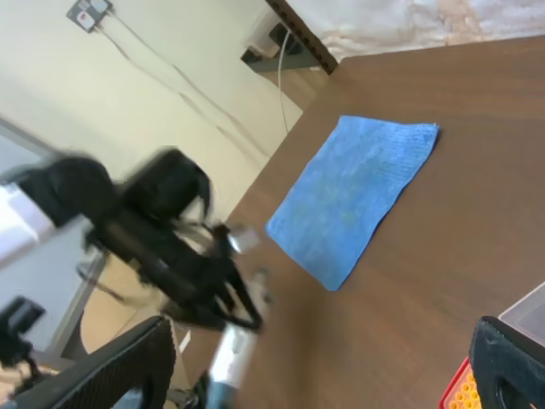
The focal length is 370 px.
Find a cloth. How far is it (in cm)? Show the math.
Pixel: (370, 158)
Endpoints: (299, 262), (392, 123)
Size in pixels = √((392 − 299)² + (262 − 123)²) = 167 px
Physical size ≈ 30.2 cm
Depth = focal length × physical size ÷ size in pixels = 370 × 30.2 ÷ 167 = 66.9 cm
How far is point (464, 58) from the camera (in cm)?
63.5
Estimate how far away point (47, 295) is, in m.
1.276
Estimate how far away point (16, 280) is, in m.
1.229
